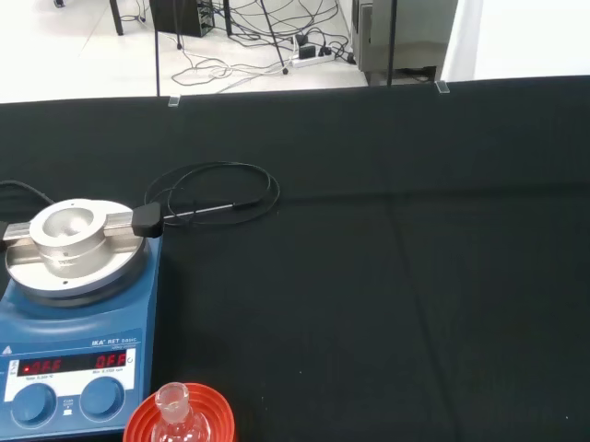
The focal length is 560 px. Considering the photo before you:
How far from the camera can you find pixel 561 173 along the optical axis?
834mm

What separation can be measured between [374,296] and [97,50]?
8.717ft

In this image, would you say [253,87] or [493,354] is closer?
[493,354]

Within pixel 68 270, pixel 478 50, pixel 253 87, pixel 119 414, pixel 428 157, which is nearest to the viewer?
pixel 119 414

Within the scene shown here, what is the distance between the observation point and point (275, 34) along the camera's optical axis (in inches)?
118.30

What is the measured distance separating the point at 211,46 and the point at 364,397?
8.629 feet

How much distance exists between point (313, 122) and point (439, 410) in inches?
21.63

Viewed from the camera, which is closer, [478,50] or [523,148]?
[523,148]

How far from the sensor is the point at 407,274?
0.682 m

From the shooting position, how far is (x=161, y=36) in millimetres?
3002

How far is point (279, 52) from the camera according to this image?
283.3 cm

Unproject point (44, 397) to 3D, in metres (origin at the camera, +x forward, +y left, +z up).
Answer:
(0.514, 0.228, -0.159)

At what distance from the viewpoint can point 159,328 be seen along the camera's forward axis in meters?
0.625

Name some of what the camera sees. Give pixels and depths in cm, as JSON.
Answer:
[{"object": "blue hotplate stirrer", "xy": [69, 364], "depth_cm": 53.8}]

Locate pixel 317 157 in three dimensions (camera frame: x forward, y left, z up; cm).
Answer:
(87.6, -3.1, 10.0)

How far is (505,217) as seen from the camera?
759 mm

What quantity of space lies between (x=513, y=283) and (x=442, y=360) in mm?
151

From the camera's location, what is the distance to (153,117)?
0.974m
